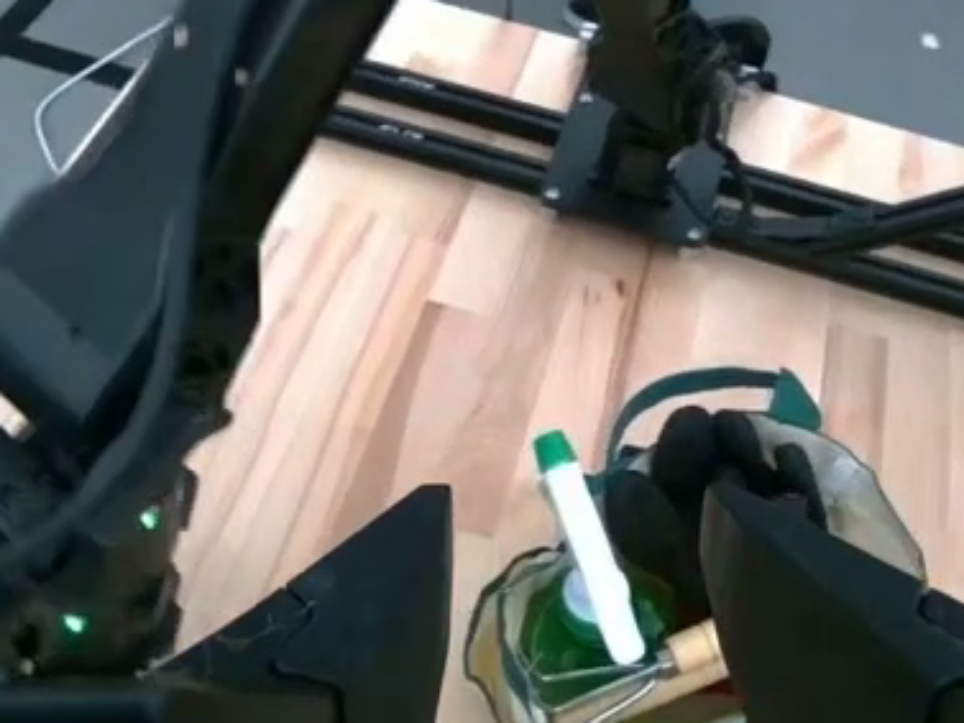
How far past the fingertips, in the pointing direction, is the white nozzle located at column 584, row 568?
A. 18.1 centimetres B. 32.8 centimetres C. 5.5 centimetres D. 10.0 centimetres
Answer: A
